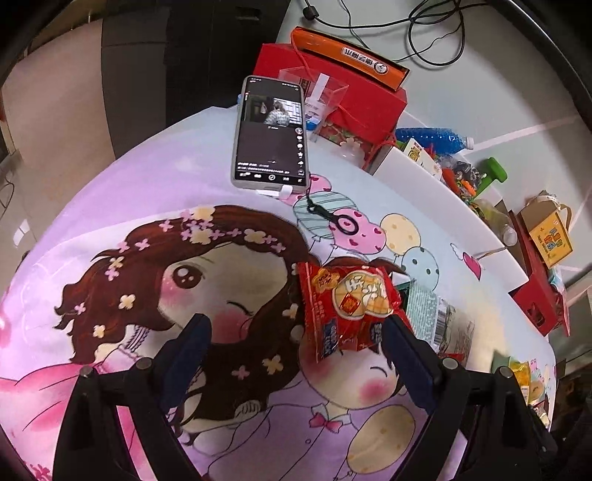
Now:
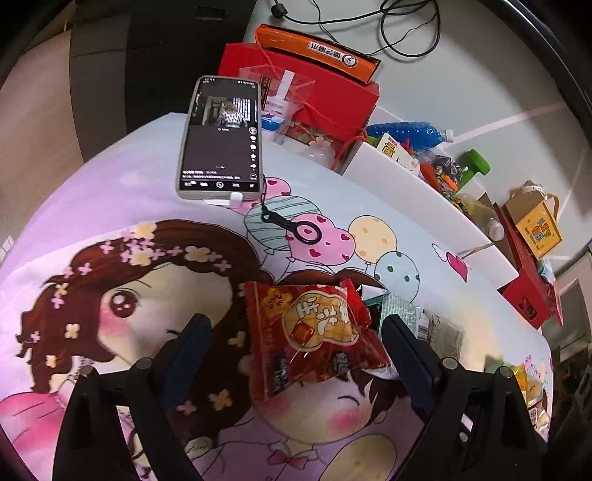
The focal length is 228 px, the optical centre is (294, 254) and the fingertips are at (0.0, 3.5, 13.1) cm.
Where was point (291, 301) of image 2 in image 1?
[339, 279]
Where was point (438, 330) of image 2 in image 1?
[454, 318]
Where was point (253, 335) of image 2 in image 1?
[307, 306]
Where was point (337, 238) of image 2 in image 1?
[371, 231]
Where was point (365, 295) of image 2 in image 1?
[394, 281]
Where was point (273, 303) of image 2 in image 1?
[324, 281]
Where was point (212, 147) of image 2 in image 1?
[264, 143]
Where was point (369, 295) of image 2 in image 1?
[397, 281]
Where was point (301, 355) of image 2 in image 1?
[348, 323]
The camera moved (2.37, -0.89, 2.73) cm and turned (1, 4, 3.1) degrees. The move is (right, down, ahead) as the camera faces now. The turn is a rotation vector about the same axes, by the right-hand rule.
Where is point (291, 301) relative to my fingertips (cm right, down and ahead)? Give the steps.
In image 1: (339, 279)
Lens distortion: small
Without the rotation = (339, 279) rotated by (-1, -4, -3.1) degrees = (324, 281)
Shift in x = 324 - 291 = 33 px
Pixels from centre = 324 - 294 = 30 px
Depth = (focal length × move right - pixels from centre × move ahead) / shift = (228 × 2.37 - 30 × 2.73) / 33 = (540.36 - 81.9) / 33 = 458.46 / 33 = 13.9 cm
Right of the camera = (x - centre x) × depth / focal length = (291 - 294) × 13.9 / 228 = -0.2 cm
Down from the camera = (y - centre y) × depth / focal length = (301 - 254) × 13.9 / 228 = 2.9 cm
Offset = (right, down, depth) - fingertips = (-0.2, 2.9, 13.9) - (0.0, 3.5, 13.1) = (-0.2, -0.6, 0.8) cm
If I closed now, would that point be between the fingertips? maybe
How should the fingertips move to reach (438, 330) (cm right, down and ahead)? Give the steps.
In image 1: (454, 318)
Lens distortion: too large to triangulate
Depth by eye ≈ 17.2 cm
Right of the camera ≈ 13.3 cm
Down from the camera ≈ 7.0 cm
Offset = (right, down, depth) - fingertips = (13.3, 7.0, 17.2) - (0.0, 3.5, 13.1) = (13.3, 3.5, 4.1) cm
If I closed now, would that point be between the fingertips? no
